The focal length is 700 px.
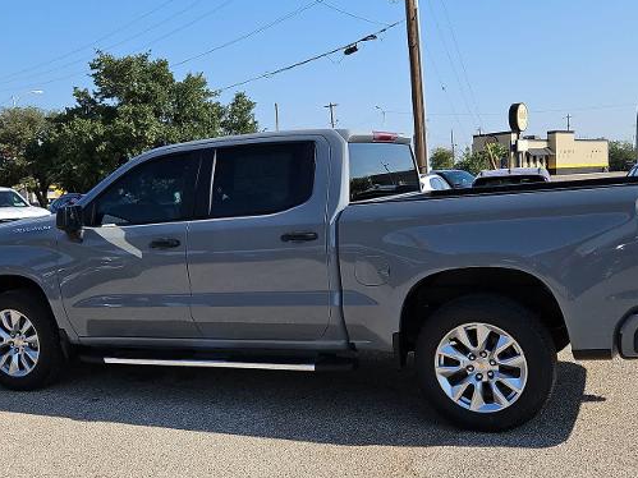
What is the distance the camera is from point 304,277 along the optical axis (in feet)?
15.2

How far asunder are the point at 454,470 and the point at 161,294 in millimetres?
2457

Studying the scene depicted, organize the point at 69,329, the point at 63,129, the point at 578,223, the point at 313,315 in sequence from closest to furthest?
the point at 578,223
the point at 313,315
the point at 69,329
the point at 63,129

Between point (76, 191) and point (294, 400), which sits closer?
point (294, 400)

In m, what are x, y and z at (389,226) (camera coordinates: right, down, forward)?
(0.44, -0.08, 4.35)

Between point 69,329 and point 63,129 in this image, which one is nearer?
point 69,329

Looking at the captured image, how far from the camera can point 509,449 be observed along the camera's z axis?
4.01 metres

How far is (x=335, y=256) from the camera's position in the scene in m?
4.53

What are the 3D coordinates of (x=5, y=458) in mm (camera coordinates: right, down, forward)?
(-1932, 1354, 4342)

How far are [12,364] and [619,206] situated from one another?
15.5 feet

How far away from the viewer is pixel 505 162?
72302 mm

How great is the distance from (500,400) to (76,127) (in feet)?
98.7

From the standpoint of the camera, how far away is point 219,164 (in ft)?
16.7

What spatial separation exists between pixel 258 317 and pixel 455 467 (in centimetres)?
168

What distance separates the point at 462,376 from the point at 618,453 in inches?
38.1

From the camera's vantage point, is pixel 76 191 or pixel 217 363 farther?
pixel 76 191

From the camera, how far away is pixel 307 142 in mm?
4869

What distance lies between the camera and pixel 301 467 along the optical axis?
3.95 meters

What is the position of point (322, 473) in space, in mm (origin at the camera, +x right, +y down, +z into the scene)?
(22, 1300, 3852)

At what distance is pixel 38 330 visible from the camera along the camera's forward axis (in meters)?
5.60

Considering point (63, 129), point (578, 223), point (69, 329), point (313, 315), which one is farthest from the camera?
point (63, 129)

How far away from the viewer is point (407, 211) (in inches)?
170

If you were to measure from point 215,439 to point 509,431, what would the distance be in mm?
1845
